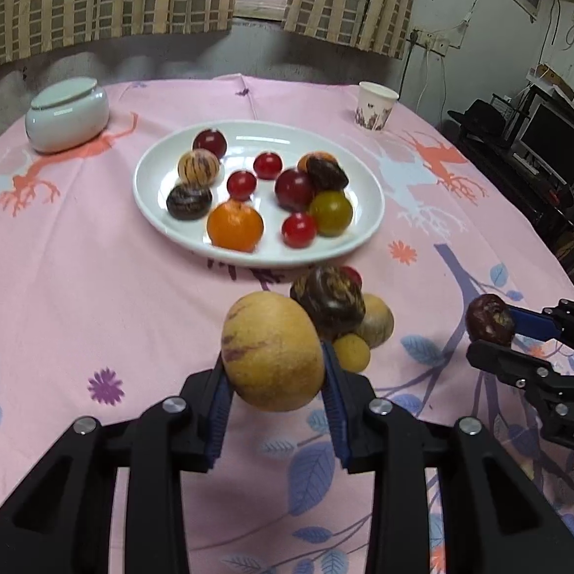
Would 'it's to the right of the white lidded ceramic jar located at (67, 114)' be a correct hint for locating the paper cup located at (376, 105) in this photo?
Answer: yes
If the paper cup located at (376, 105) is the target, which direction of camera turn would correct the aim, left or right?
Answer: right
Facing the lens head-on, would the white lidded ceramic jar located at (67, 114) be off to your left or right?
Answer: right
